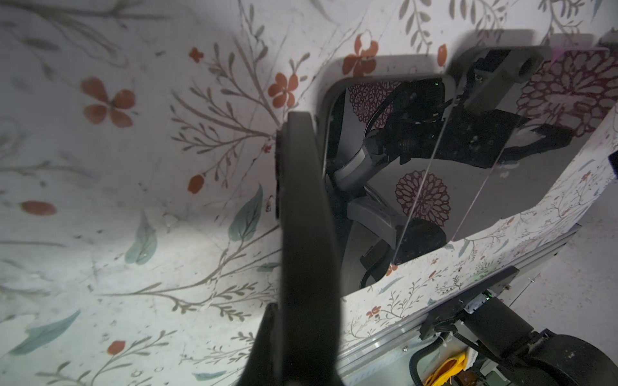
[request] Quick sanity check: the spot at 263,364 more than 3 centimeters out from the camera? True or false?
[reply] true
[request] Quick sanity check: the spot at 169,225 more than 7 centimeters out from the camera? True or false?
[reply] true
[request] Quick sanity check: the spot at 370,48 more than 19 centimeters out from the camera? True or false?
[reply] false
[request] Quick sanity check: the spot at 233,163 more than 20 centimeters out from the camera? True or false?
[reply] false
